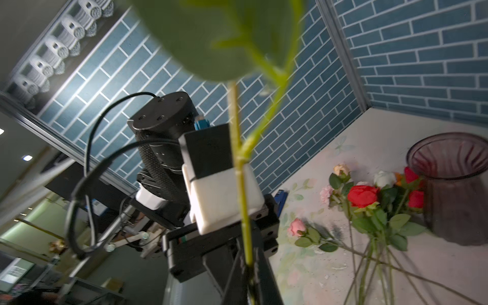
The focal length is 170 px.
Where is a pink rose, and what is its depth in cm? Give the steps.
Location: (326, 192)
Opposite edges: (322, 202), (328, 185)
Size in pixels = √((328 - 322)² + (202 - 185)²) = 18 px
Real size ≈ 5.8 cm
Depth = focal length × real size / size in pixels = 170 × 5.8 / 18 = 54.8 cm
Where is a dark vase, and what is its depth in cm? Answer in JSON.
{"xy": [448, 158], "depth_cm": 31.1}
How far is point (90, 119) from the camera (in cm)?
61.8
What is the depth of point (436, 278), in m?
0.347
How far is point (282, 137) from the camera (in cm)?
80.7
